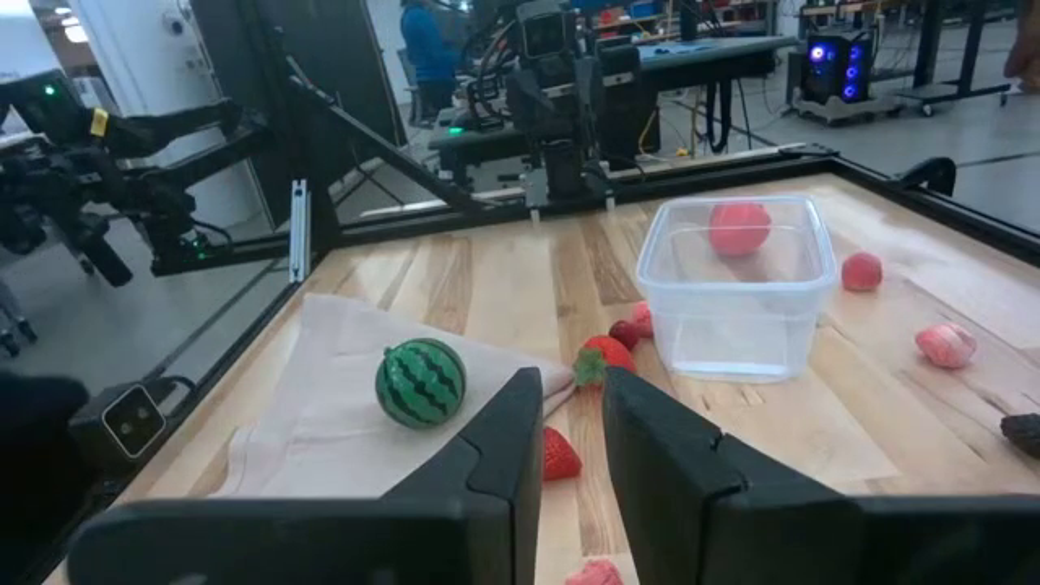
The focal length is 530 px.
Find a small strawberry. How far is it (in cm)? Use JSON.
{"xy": [561, 468], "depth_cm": 31.2}
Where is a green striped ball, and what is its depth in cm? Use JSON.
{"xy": [420, 376], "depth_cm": 35.1}
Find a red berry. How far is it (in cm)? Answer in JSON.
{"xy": [862, 268], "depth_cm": 44.8}
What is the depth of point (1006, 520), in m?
0.04
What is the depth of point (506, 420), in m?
0.08
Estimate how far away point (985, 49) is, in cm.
430.1
